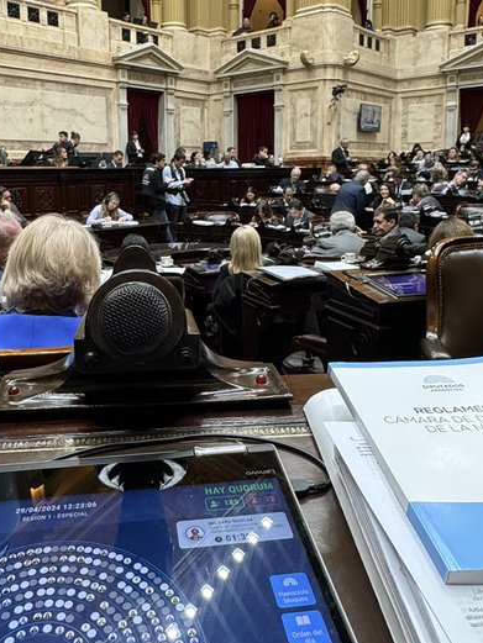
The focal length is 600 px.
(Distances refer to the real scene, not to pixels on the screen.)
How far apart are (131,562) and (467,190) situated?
9033 mm

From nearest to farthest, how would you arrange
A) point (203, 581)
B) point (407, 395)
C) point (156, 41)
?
point (203, 581) → point (407, 395) → point (156, 41)

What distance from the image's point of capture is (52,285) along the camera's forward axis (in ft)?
5.16

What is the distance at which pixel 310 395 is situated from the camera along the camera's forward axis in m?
0.97

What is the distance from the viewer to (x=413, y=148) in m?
13.3

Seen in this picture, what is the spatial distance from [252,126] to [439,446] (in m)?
13.1

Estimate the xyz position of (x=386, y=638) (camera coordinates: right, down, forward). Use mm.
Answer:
(109, 245, 512)

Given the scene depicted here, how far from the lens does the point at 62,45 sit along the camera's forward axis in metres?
10.0

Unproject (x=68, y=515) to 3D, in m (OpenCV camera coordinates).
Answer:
(-0.16, 0.18, 0.57)

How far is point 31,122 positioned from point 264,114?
17.1ft

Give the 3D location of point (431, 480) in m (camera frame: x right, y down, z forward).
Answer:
(0.18, 0.15, 0.61)

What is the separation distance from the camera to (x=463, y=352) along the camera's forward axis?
1.90 meters

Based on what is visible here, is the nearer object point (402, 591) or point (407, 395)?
point (402, 591)

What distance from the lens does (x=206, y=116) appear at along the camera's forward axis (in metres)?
13.2

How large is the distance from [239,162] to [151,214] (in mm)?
4523

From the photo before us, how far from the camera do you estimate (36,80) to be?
31.9 feet

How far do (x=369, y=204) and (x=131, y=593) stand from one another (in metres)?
8.97

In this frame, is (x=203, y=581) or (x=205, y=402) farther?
(x=205, y=402)

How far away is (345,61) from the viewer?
38.9 ft

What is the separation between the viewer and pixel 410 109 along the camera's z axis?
13.7m

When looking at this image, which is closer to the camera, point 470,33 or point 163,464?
point 163,464

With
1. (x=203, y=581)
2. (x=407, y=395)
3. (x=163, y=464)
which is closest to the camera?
(x=203, y=581)

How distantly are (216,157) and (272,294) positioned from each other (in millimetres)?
9763
